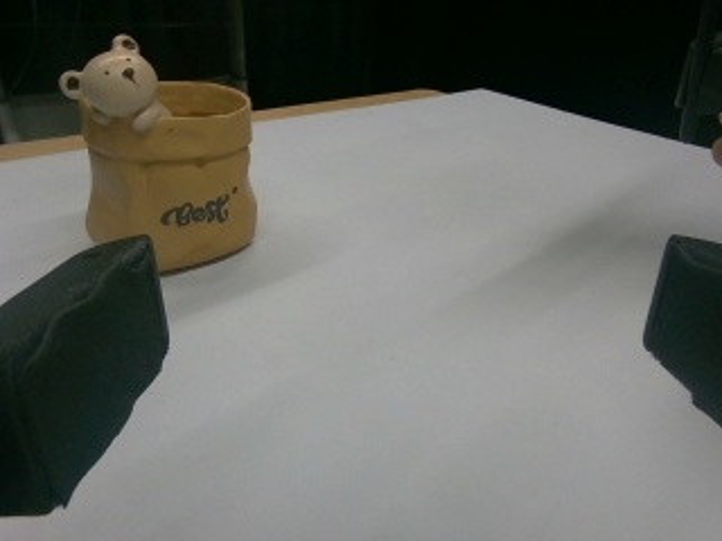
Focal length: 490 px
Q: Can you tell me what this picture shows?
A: A tan, sack-shaped pot with a small cream bear on its rim and the word "Best" on its side stands on a white tabletop, with two dark gripper fingers in the foreground.
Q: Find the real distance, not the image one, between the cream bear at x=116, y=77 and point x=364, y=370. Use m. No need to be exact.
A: 0.15 m.
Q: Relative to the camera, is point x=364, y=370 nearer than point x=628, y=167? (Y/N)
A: Y.
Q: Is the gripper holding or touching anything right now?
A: No, its fingers are open with nothing between them.
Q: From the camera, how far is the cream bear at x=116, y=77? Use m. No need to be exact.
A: 0.19 m.
